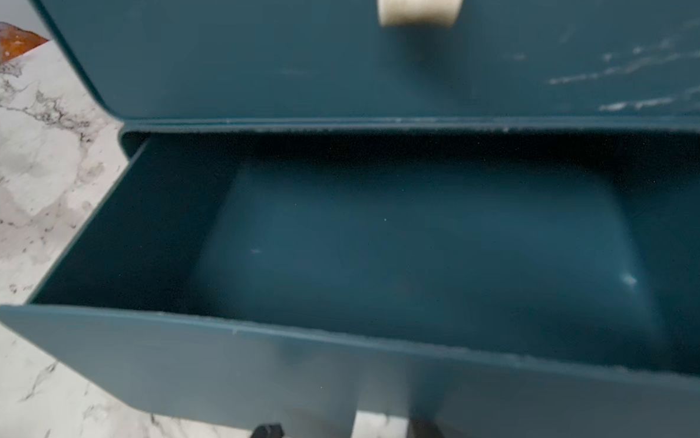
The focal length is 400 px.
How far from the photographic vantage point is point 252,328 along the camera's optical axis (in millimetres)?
77

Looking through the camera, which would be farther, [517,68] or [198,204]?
[198,204]

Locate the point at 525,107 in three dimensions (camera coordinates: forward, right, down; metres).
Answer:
(0.094, 0.040, -0.024)

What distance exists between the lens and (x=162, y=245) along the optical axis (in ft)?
0.487

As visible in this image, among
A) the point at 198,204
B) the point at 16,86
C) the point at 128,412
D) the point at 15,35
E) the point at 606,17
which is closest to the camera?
the point at 606,17

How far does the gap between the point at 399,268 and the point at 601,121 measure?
0.087m

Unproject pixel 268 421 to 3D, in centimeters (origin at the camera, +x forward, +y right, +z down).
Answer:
(11.8, -2.5, 5.7)

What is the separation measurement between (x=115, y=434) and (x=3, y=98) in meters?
0.302

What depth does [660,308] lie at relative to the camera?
14.4cm

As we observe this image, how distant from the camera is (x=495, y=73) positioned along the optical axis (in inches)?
3.48

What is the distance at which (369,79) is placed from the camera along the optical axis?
0.093 meters

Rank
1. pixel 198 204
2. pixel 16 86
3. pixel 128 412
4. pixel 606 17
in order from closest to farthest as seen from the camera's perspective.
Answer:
pixel 606 17 → pixel 128 412 → pixel 198 204 → pixel 16 86

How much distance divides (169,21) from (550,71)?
0.084 metres

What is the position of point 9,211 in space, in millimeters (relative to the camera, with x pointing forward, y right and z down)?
(219, -197, -4)

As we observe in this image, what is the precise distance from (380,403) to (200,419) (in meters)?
0.076

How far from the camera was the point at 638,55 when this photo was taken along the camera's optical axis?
0.083 m

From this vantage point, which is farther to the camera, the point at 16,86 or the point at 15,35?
the point at 15,35

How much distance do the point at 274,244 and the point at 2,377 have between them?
0.402 feet

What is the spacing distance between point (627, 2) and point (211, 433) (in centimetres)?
15.9

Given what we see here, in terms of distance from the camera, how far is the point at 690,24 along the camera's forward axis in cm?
7.9

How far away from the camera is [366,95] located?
0.096 m

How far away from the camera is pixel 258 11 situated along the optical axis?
3.35 inches

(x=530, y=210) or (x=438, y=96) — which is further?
(x=530, y=210)
